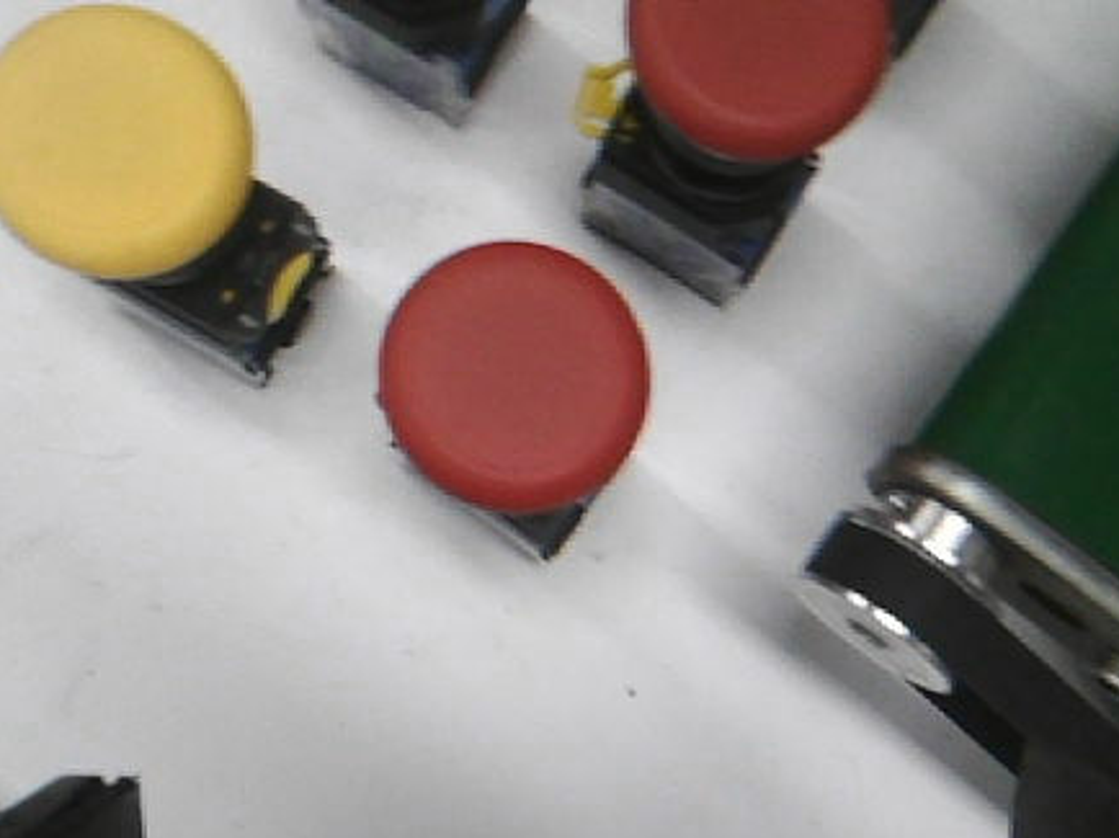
If you slide a card upward over the picture from the bottom, which of the yellow button at column 114, row 135 or the red button at column 514, row 362 disappears later?
Answer: The yellow button.
If the yellow button at column 114, row 135 tows the red button at column 514, row 362 behind it, which way is the pair heading in the image, right or left?
Answer: Left.
Discarding the one that sits lower in the picture, which of the red button at column 514, row 362 or the yellow button at column 114, row 135 is kept?
Answer: The yellow button.
Scanning the photo from its right edge to its left, does the centre come after or before the yellow button at column 114, row 135?
Answer: Before.
